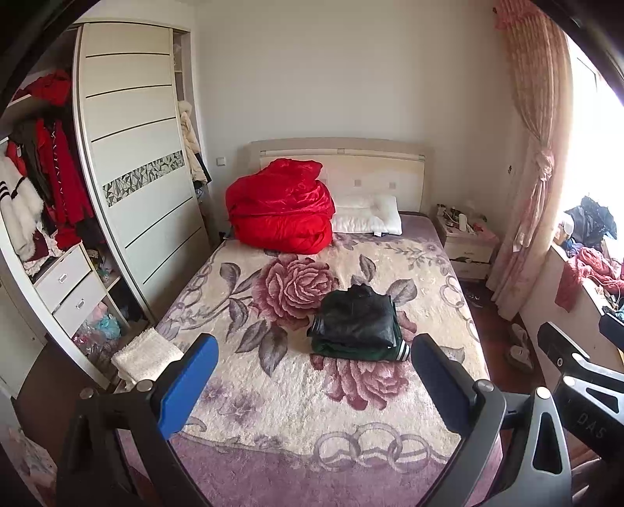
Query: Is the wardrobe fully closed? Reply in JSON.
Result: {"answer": "no"}
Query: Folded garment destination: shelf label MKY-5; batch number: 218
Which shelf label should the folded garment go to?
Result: MKY-5
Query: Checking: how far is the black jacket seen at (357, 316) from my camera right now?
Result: Approximately 0.80 meters
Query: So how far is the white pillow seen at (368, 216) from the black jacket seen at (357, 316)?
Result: Approximately 0.95 meters
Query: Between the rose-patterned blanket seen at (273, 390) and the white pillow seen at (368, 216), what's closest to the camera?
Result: The rose-patterned blanket
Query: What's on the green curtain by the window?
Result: The curtain is pink, not green.
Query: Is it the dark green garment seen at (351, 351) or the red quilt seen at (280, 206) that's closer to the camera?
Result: The dark green garment
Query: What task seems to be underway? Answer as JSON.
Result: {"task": "folding and tidying clothes in a bedroom"}
